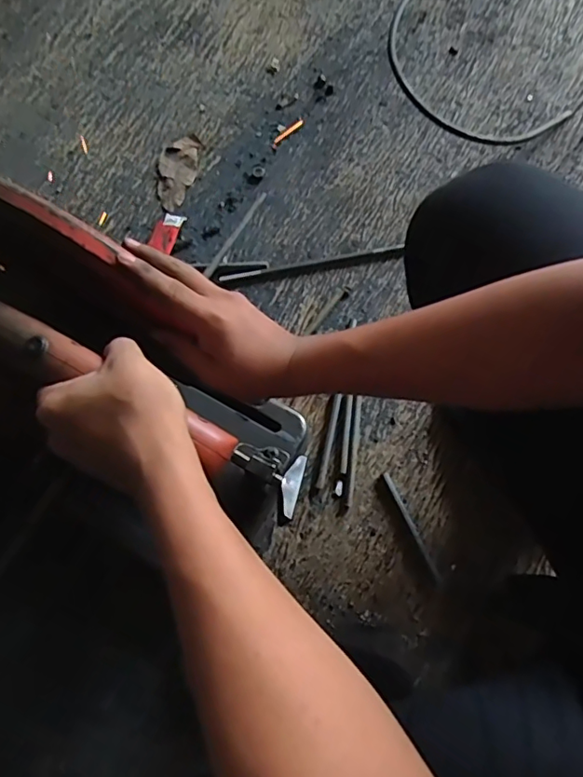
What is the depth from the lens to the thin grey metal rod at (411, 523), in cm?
70.2
